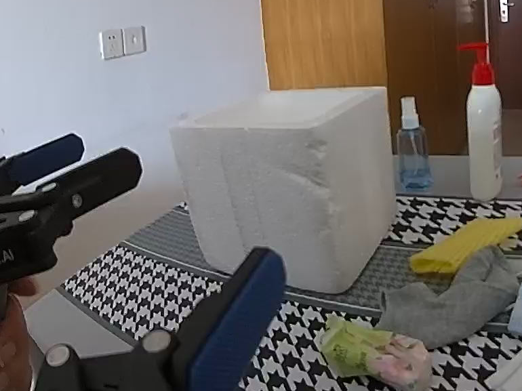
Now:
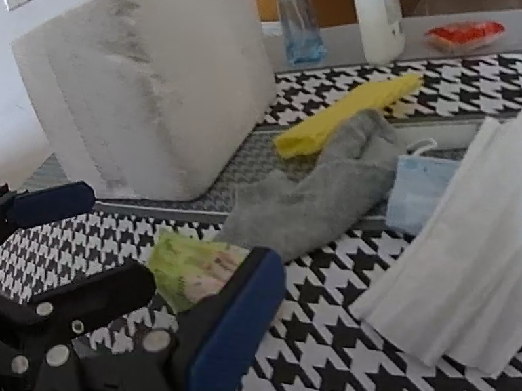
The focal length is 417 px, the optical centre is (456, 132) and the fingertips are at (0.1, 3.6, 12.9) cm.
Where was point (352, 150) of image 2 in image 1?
[481, 275]
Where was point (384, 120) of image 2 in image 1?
[500, 254]
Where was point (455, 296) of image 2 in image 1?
out of view
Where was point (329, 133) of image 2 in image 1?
[463, 260]
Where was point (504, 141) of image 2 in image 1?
out of view
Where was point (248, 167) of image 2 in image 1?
[383, 274]
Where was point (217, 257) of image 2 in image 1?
[391, 341]
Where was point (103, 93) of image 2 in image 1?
[276, 201]
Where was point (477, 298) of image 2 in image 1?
out of view
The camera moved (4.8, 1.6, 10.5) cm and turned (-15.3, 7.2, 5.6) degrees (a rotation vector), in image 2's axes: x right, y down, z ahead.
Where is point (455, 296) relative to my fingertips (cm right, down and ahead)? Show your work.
Same point in image 1: out of view, so can't triangulate
Estimated depth ~ 15.5 cm
Right of the camera ~ -0.1 cm
Down from the camera ~ 6.5 cm
From the fingertips = (right, down, depth) - fingertips = (-0.1, 6.5, 15.5) - (0.1, 3.6, 12.9) = (-0.2, 2.9, 2.6) cm
Is that point where the fingertips would close? no
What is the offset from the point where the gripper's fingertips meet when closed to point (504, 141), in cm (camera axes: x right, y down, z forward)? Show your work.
Same point in image 1: out of view, so can't triangulate
Estimated depth ~ 17.4 cm
Right of the camera = (x - centre x) * depth / focal length = (504 - 456) * 17.4 / 417 = 2.0 cm
Down from the camera = (y - centre y) * depth / focal length = (141 - 132) * 17.4 / 417 = 0.4 cm
From the fingertips = (right, down, depth) - fingertips = (2.0, 0.4, 17.4) - (0.1, 3.6, 12.9) = (1.9, -3.2, 4.5) cm
Is that point where the fingertips would close? no
